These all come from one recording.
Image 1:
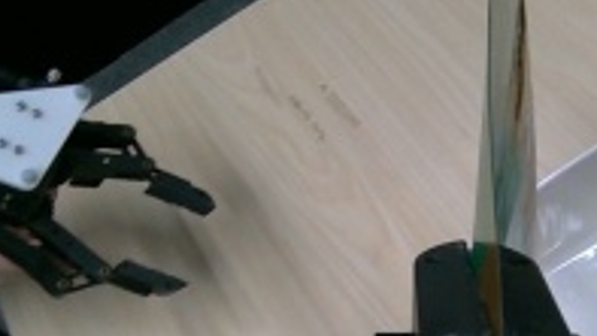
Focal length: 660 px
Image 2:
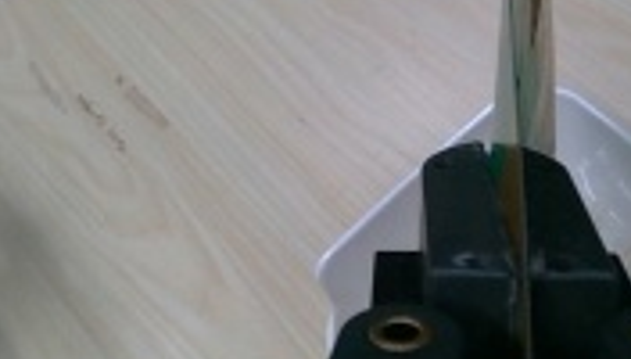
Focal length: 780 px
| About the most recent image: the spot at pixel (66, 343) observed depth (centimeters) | 41 |
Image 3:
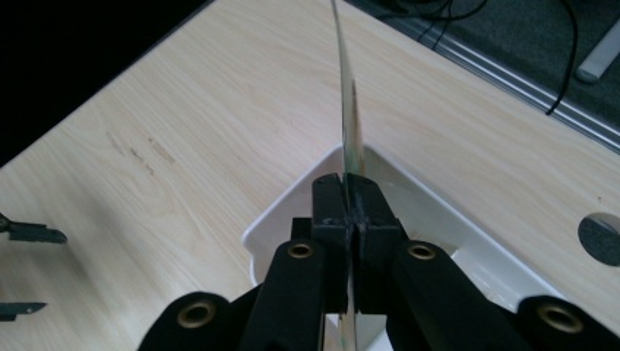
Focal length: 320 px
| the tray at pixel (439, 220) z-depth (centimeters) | 24 |
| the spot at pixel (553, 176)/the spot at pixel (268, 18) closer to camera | spot at pixel (553, 176) |
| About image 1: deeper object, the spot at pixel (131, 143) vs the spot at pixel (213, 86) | spot at pixel (213, 86) |
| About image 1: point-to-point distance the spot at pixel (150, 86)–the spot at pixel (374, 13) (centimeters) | 19 |
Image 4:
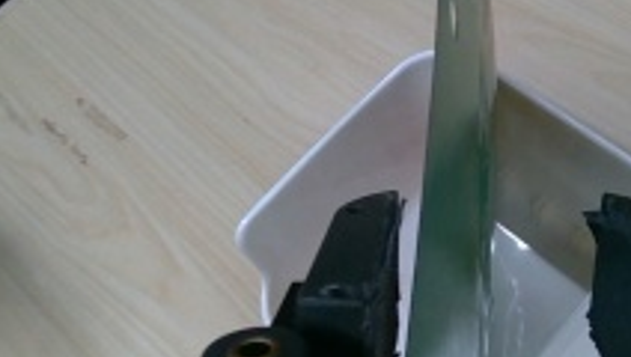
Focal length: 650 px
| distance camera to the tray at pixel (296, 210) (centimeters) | 28 |
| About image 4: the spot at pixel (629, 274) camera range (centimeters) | 8 |
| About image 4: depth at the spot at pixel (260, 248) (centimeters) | 28 |
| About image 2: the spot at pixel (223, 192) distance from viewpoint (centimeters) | 43 |
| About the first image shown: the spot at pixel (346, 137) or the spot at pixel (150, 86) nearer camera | spot at pixel (346, 137) |
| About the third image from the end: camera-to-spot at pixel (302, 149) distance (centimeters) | 42 |
